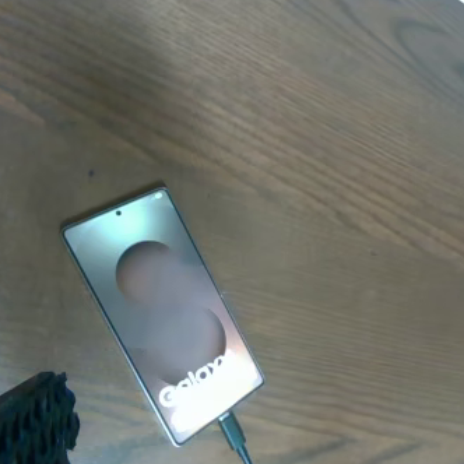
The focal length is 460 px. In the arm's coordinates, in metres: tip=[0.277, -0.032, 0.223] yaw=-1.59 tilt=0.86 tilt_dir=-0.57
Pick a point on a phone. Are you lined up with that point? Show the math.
Phone: at (133, 250)
Where the gripper would land if it went straight down: (91, 366)
Error right in the picture ~ 0.017 m
Error up in the picture ~ 0.075 m
Picture right, in the arm's axes = (cos(yaw), sin(yaw)) = (cos(-1.59), sin(-1.59)) = (-0.019, -1.000)
Picture up, in the arm's axes = (-sin(yaw), cos(yaw)) = (1.000, -0.019)
Move = error right * picture right + error up * picture up = 0.017 * (-0.019, -1.000) + 0.075 * (1.000, -0.019) = (0.075, -0.018) m
Goal = tip + move = (0.277, -0.032) + (0.075, -0.018) = (0.352, -0.050) m
Distance to move = sqrt(0.075**2 + (-0.018)**2) = 0.077 m
Lined up (within 0.02 m)? 0.077 >= 0.02, so no
